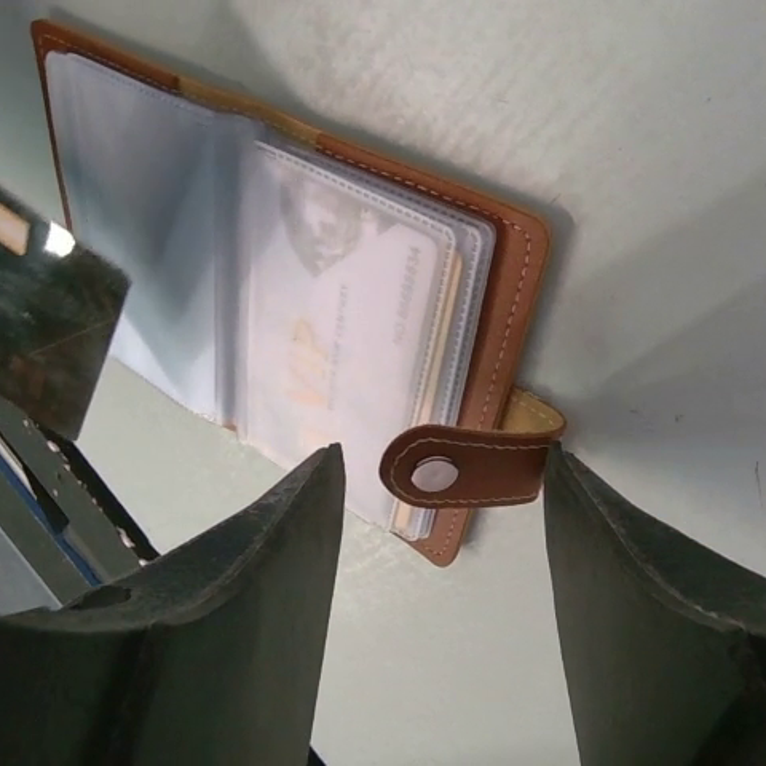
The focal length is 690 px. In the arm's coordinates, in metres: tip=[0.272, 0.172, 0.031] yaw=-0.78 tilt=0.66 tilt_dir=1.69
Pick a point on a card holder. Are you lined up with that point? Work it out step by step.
Card holder: at (153, 176)
Going straight down, the gripper lands at: (442, 461)
Gap right in the image ≈ -0.094 m
Gap up in the image ≈ 0.049 m
Image right, in the arm's axes = (cos(yaw), sin(yaw)) = (cos(-0.78), sin(-0.78)) = (0.711, -0.703)
Image up, in the arm's axes = (-sin(yaw), cos(yaw)) = (0.703, 0.711)
Move = gap right * image right + gap up * image up = -0.094 * (0.711, -0.703) + 0.049 * (0.703, 0.711) = (-0.032, 0.101) m
Target = tip + move = (0.272, 0.172) + (-0.032, 0.101) = (0.240, 0.273) m
Length of the move = sqrt((-0.032)^2 + 0.101^2) = 0.106 m
Lined up (within 0.02 m)? 0.106 >= 0.02, so no
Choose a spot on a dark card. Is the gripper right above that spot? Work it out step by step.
Dark card: at (3, 278)
Going straight down, the gripper lands at: (442, 461)
Gap right in the image ≈ -0.100 m
Gap up in the image ≈ 0.032 m
Image right, in the arm's axes = (cos(yaw), sin(yaw)) = (cos(-0.78), sin(-0.78)) = (0.711, -0.703)
Image up, in the arm's axes = (-sin(yaw), cos(yaw)) = (0.703, 0.711)
Move = gap right * image right + gap up * image up = -0.100 * (0.711, -0.703) + 0.032 * (0.703, 0.711) = (-0.049, 0.093) m
Target = tip + move = (0.272, 0.172) + (-0.049, 0.093) = (0.223, 0.265) m
Length of the move = sqrt((-0.049)^2 + 0.093^2) = 0.105 m
Lined up (within 0.02 m)? 0.105 >= 0.02, so no
